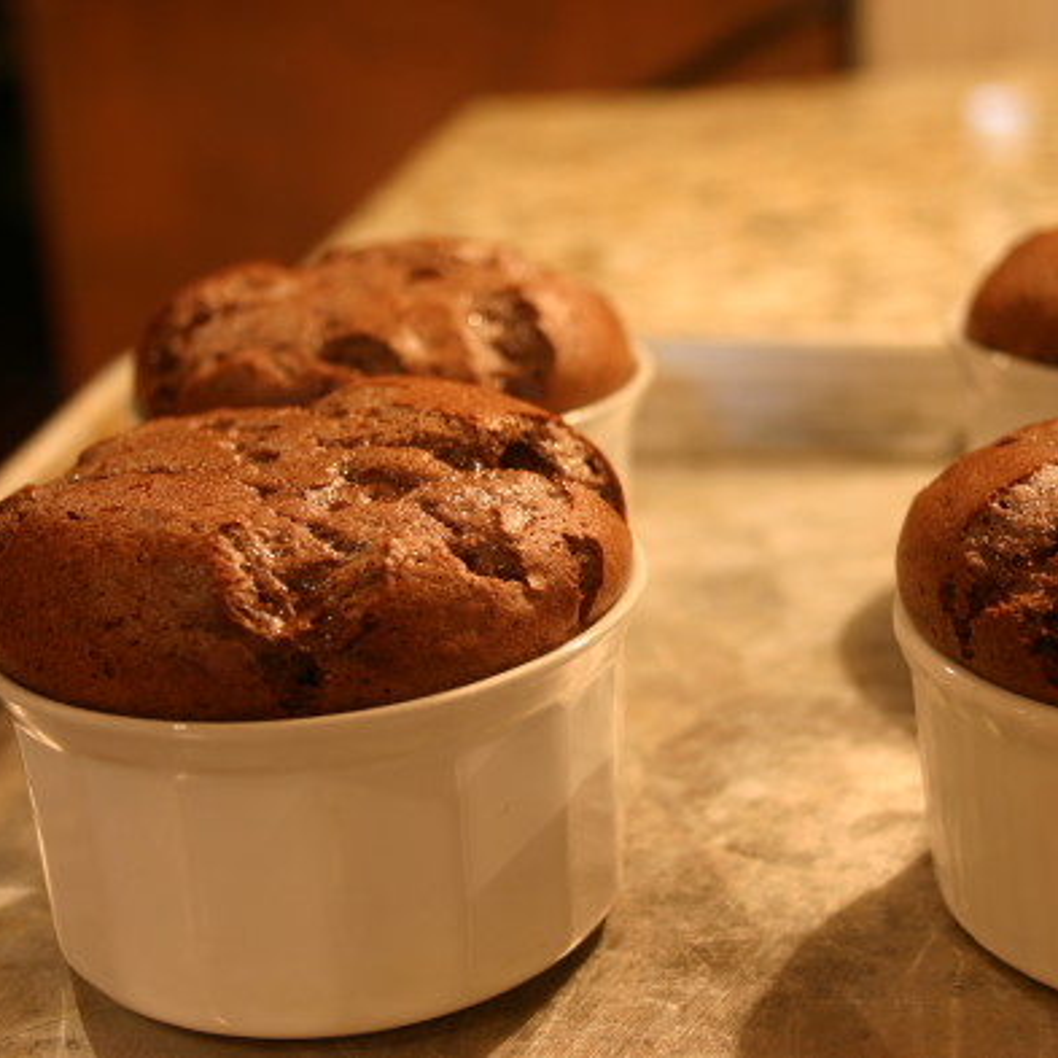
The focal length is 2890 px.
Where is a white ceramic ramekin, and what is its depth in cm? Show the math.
Location: (332, 846)
Edge pixels: (47, 878), (617, 808)
Size in pixels = sqrt((617 - 47)^2 + (878 - 808)^2) = 574 px
Actual size ≈ 8.0 cm
Distance = focal length * actual size / size in pixels = 2890 * 8.0 / 574 = 40.3 cm
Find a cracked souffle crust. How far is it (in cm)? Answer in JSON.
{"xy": [300, 555], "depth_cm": 40.4}
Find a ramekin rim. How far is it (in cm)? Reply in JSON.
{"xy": [302, 722], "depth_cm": 38.6}
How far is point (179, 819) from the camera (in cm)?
39.5
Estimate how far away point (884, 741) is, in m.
0.502
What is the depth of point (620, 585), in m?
0.425
